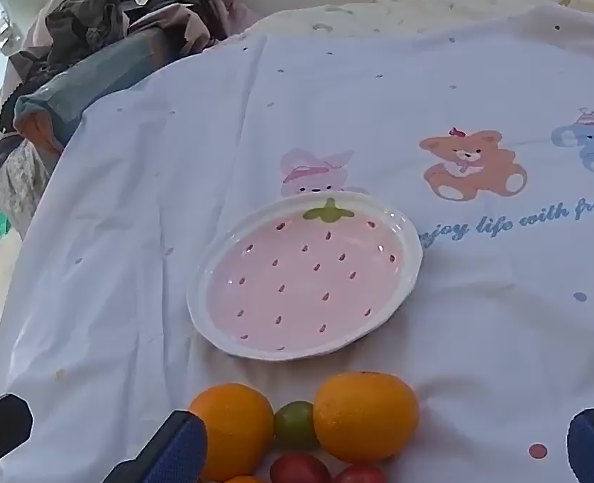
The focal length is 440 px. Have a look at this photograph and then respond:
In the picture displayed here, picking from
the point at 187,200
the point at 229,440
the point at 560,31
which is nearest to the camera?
the point at 229,440

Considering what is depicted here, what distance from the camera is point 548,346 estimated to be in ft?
0.816

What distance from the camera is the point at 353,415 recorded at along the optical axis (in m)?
0.224

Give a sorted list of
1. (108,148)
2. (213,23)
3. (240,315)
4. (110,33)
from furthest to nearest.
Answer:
1. (213,23)
2. (110,33)
3. (108,148)
4. (240,315)

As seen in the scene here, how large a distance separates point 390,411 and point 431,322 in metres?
0.094

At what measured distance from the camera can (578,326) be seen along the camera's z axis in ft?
0.818

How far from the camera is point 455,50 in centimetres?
70.3

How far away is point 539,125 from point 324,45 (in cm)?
51.9

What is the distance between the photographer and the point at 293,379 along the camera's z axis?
30.4cm

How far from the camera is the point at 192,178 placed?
554 millimetres

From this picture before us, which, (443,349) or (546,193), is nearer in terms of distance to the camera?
(443,349)

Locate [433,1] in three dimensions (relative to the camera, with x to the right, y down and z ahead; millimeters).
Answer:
(332, -660, 1018)

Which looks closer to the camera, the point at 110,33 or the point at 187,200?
the point at 187,200

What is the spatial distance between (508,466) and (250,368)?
197mm

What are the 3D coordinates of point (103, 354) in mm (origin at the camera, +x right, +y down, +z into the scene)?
(-175, 93, 351)

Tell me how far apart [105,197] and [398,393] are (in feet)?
1.551

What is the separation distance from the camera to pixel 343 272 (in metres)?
0.382

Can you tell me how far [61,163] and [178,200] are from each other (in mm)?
205

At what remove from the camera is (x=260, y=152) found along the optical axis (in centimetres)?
56.0

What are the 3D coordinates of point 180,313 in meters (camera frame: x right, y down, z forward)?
(-0.105, 0.061, 0.379)

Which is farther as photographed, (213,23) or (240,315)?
(213,23)

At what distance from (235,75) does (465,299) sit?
2.025 feet

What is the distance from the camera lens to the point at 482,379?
0.248 metres
